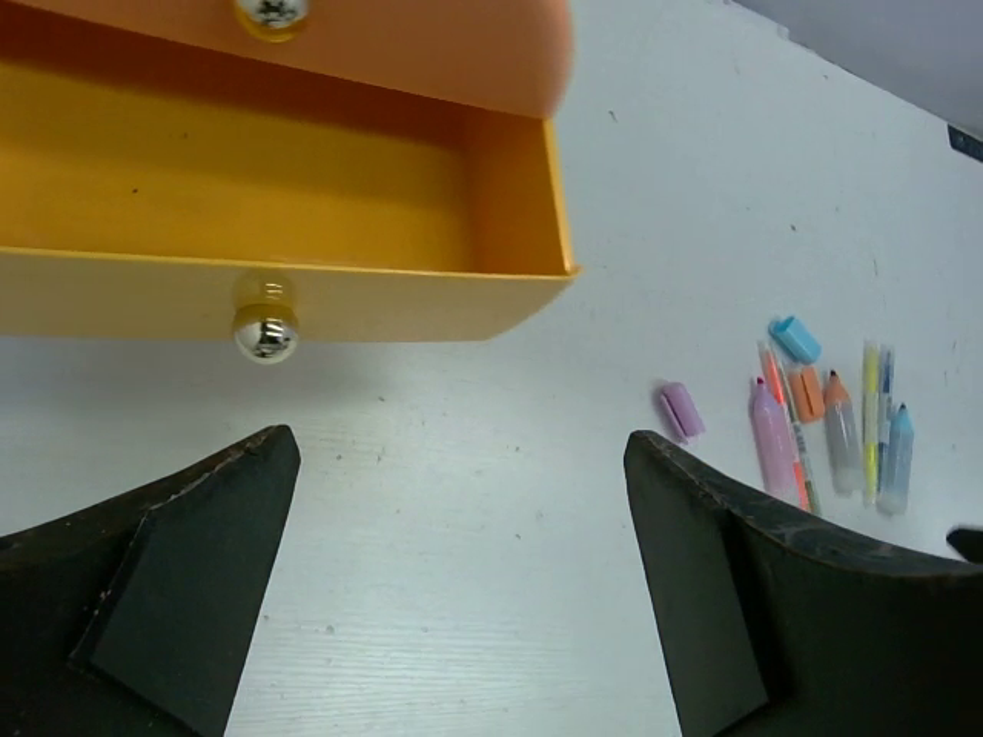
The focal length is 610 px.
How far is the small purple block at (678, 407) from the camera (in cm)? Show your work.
True span ≈ 4.2 cm
Edges: (667, 384), (692, 437)
Span in pixels = √((692 − 667)² + (437 − 384)²) = 59 px
Depth = focal length × true span / span in pixels = 610 × 4.2 / 59 = 43.4 cm
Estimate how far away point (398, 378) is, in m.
0.374
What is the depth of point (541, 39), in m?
0.197
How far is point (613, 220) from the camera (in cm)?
46.9
